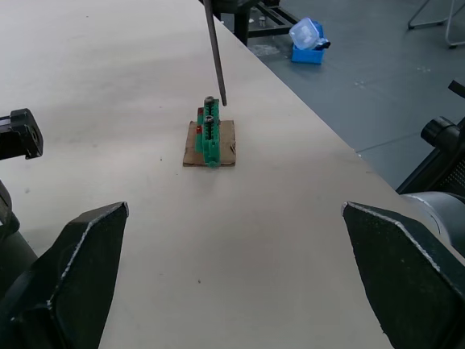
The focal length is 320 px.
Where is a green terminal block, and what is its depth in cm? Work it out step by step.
Pixel: (208, 117)
Opposite edges: (196, 132), (218, 131)
Span in the image = sqrt((218 - 196)^2 + (132 - 131)^2) = 22 px
Actual span: about 1.2 cm
Distance = focal length * actual span / span in the image = 320 * 1.2 / 22 = 17.5 cm
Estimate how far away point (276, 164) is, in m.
0.166
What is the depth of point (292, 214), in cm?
14.1
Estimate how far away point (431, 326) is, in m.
0.064
